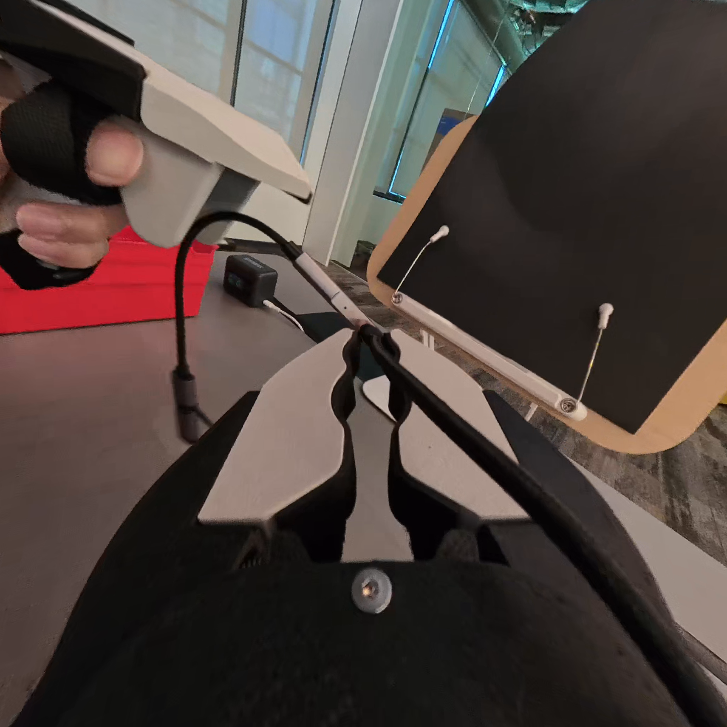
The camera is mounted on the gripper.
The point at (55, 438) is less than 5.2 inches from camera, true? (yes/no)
No

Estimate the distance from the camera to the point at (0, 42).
Approximately 3.8 inches

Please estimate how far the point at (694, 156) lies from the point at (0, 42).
Approximately 17.0 inches

